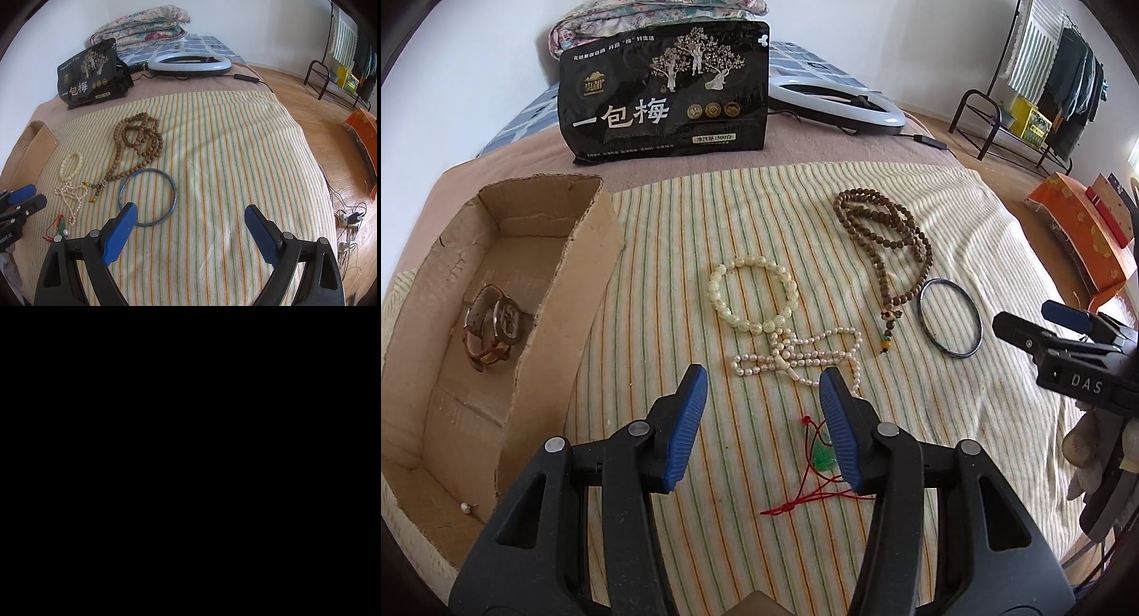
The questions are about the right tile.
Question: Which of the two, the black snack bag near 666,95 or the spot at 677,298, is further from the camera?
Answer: The farther one is the black snack bag near 666,95.

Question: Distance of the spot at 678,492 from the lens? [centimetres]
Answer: Roughly 12.3 centimetres from the viewpoint.

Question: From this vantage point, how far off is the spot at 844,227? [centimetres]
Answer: Roughly 22.7 centimetres.

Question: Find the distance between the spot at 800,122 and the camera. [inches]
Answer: That's 14.0 inches.

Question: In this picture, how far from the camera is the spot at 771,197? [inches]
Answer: 9.7 inches.

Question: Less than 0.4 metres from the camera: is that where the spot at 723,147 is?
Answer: yes

